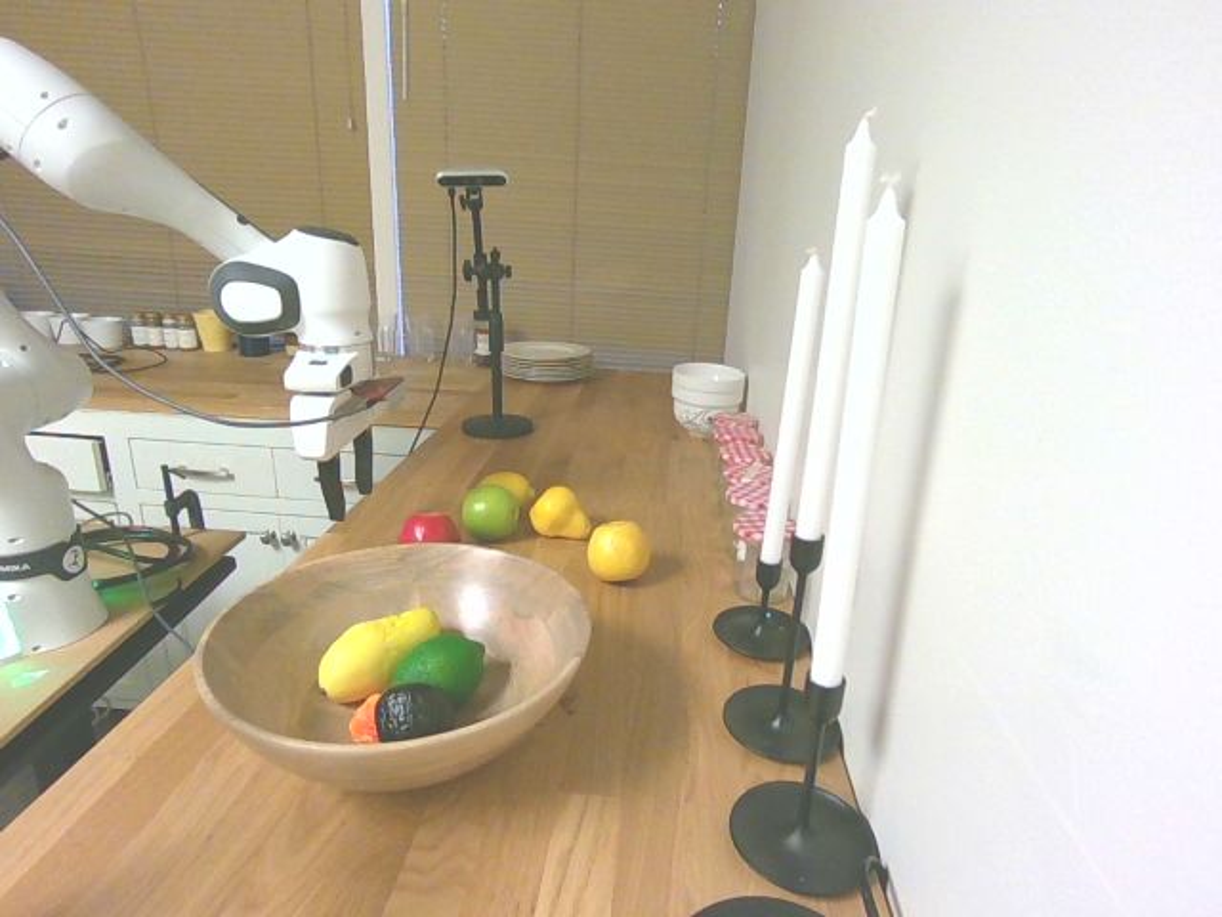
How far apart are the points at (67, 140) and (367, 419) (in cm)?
42.6
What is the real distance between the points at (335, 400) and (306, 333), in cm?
9.0
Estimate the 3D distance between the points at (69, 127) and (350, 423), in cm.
41.7
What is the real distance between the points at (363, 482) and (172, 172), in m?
0.433
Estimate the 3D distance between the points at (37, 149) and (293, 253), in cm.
26.9
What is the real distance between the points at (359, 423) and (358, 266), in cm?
19.9
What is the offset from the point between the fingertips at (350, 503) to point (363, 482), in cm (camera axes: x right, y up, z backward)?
0.7, 2.7, -3.3
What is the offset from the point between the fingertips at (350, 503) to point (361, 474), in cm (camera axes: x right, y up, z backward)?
0.5, 3.7, -2.9
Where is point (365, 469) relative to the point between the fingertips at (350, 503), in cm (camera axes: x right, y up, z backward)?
1.2, 4.5, -2.6
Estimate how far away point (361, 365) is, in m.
0.895
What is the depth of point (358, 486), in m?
1.020
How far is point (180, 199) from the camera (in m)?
0.904
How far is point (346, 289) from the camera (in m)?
0.860
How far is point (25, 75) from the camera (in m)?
0.774
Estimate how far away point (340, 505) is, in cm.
93.0
